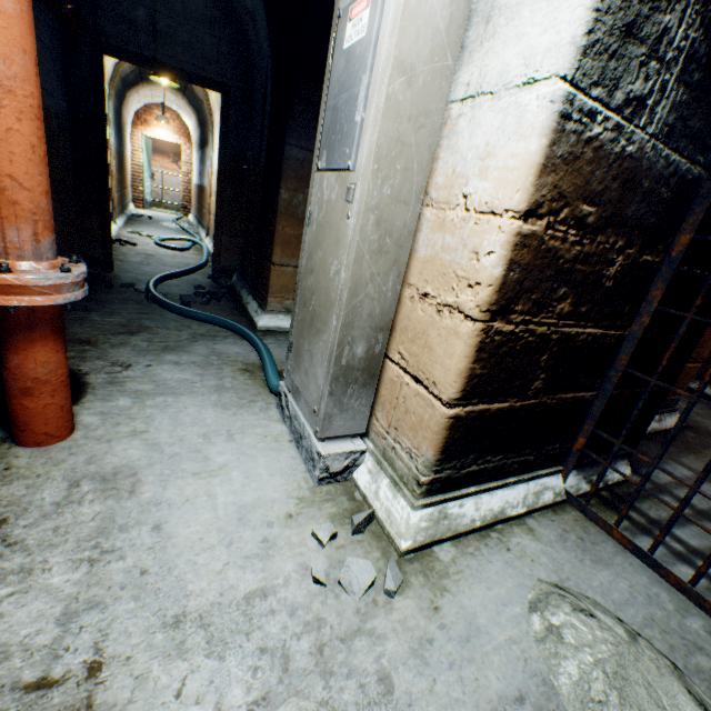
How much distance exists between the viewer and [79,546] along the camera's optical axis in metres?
1.17

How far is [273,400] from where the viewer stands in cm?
225

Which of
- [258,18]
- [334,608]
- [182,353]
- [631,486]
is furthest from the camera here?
[258,18]

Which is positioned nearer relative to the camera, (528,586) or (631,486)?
(528,586)

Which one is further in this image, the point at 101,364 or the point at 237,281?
the point at 237,281

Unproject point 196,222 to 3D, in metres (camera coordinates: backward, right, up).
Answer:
(-10.01, -4.49, 3.74)

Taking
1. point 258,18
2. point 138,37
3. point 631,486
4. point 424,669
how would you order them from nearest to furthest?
point 424,669, point 631,486, point 258,18, point 138,37

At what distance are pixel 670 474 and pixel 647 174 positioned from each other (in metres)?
1.21

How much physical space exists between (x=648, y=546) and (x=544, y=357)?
1156 mm

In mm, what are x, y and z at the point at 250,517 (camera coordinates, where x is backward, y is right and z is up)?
(-1408, -416, -640)

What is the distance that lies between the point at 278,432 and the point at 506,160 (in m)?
1.60

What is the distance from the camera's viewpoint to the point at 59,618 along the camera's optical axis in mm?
979

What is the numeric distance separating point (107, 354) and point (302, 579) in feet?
6.62

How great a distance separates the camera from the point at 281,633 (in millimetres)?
1052

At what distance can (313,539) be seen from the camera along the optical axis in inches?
54.1

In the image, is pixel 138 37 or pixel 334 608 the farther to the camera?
pixel 138 37

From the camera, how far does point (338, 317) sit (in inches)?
55.8

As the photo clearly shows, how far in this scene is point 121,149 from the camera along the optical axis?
8203 millimetres

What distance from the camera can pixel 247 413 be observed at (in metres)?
2.06

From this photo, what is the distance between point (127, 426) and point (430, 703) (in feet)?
5.45

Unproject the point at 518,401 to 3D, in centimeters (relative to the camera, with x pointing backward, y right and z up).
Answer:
(-147, 67, -19)

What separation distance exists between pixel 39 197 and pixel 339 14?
1281 mm

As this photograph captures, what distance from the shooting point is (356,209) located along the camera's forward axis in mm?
1275
